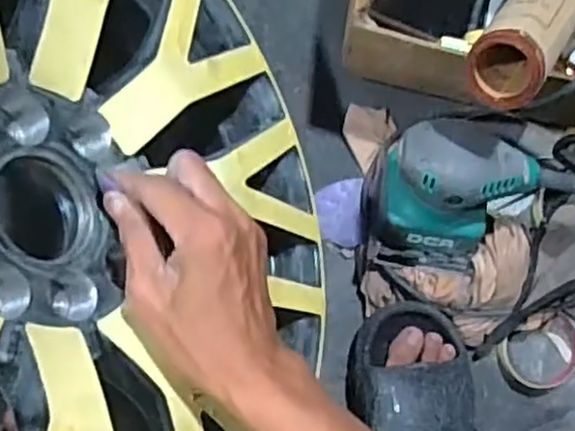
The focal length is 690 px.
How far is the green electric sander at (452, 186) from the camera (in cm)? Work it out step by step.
Edge pixels: (366, 184), (540, 184)
Real span ~ 15.6 cm
Span in the image = 540 - 366 = 174 px
Depth = focal length * real span / span in the image = 690 * 15.6 / 174 = 61.9 cm
